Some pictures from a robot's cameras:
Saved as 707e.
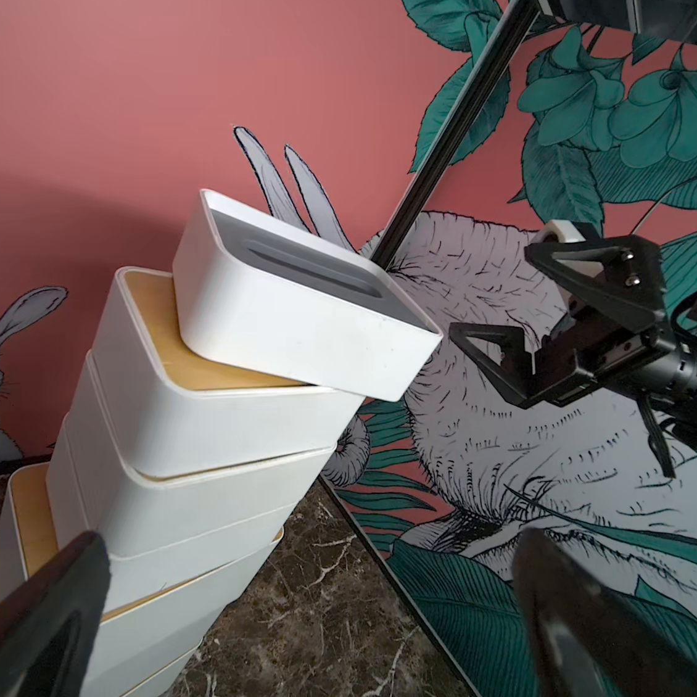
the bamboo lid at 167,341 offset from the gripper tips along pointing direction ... 145 millimeters
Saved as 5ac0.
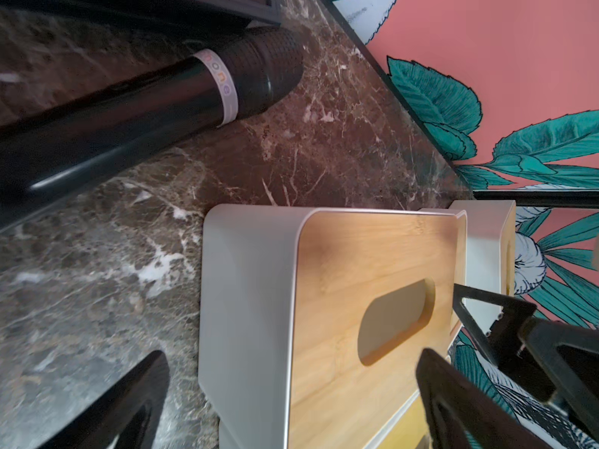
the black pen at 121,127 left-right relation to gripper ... Left
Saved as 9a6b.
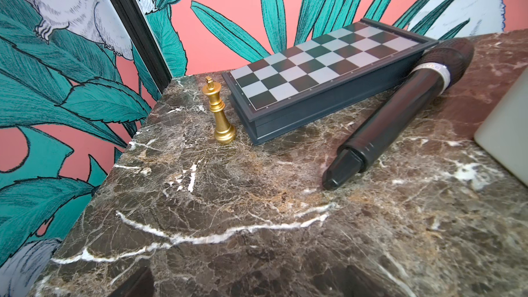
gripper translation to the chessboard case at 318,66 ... 96 millimeters right, 82 millimeters up, 222 millimeters forward
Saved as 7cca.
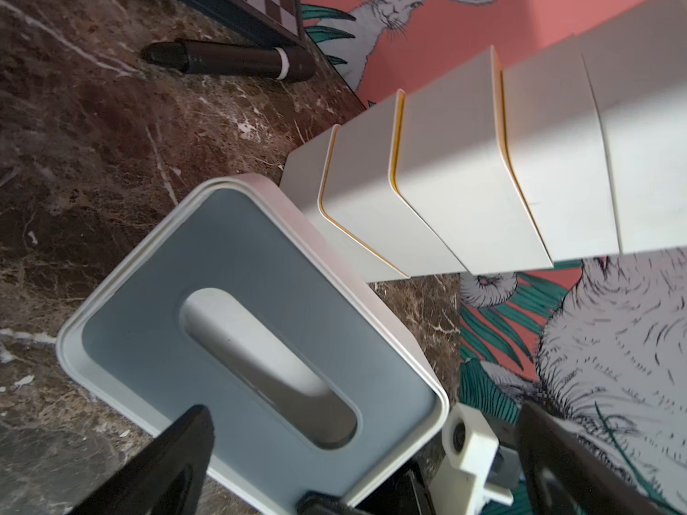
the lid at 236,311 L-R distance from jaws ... 64 millimeters left
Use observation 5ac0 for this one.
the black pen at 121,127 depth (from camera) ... 114 millimeters
